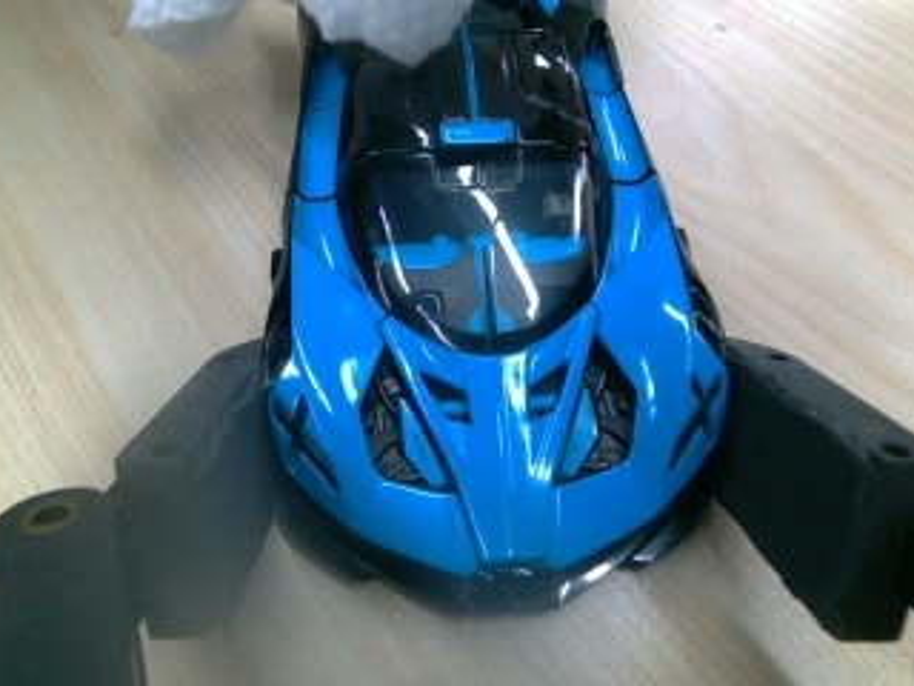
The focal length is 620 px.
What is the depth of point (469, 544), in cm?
7.2
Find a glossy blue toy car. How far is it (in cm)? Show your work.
Position in the image: (495, 370)
Edges: (272, 304), (712, 304)
Span in pixels = 712 - 272 = 440 px
True span ~ 5.9 cm
Distance = focal length * true span / span in pixels = 620 * 5.9 / 440 = 8.3 cm
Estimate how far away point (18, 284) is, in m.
0.124
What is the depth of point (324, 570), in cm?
9.6
